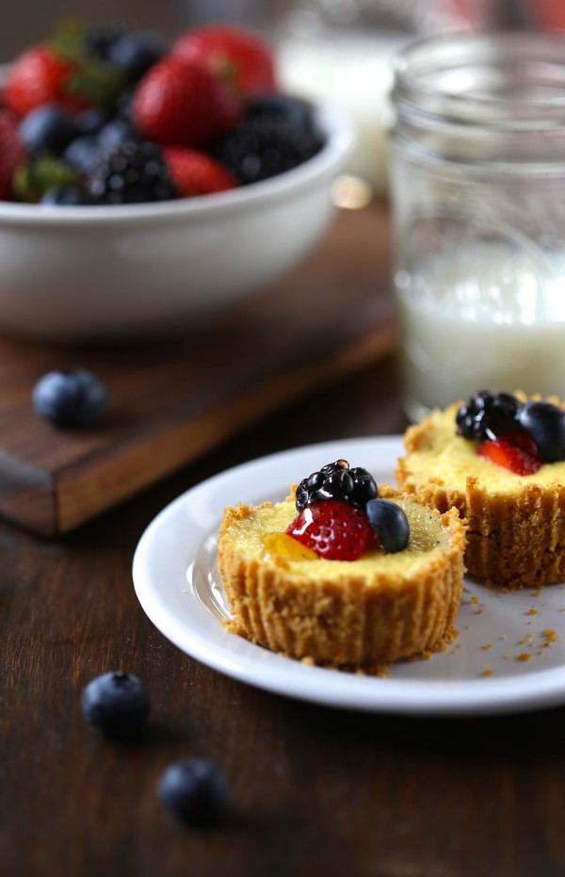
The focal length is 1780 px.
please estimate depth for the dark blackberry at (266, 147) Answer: Looks like 539 millimeters.
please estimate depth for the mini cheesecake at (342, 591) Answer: Looks like 387 millimeters.
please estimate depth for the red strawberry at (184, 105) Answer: Looks like 539 millimeters.
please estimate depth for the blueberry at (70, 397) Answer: Looks like 496 millimeters.
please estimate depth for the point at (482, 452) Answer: Looks like 442 millimeters.
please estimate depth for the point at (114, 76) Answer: Looks like 562 millimeters.
